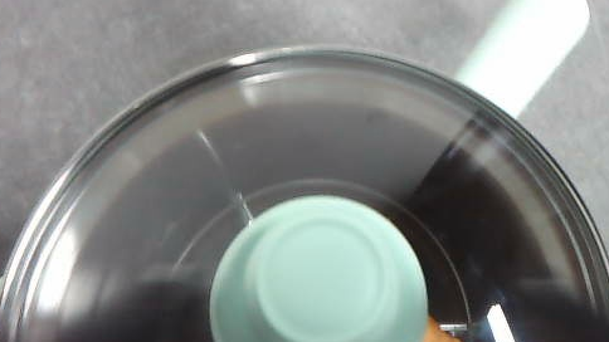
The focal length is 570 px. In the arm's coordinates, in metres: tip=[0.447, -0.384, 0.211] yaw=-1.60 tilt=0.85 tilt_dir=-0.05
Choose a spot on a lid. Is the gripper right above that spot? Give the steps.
Lid: at (261, 130)
Spot straight below the gripper: (357, 286)
Gap right in the image ≈ -0.029 m
Gap up in the image ≈ 0.057 m
Image right, in the arm's axes = (cos(yaw), sin(yaw)) = (cos(-1.60), sin(-1.60)) = (-0.029, -1.000)
Image up, in the arm's axes = (-sin(yaw), cos(yaw)) = (1.000, -0.029)
Move = gap right × image right + gap up × image up = -0.029 × (-0.029, -1.000) + 0.057 × (1.000, -0.029) = (0.058, 0.027) m
Target = tip + move = (0.447, -0.384) + (0.058, 0.027) = (0.505, -0.357) m
Distance to move = √(0.058² + 0.027²) = 0.064 m
Lined up (within 0.02 m)? 0.064 ≥ 0.02, so no
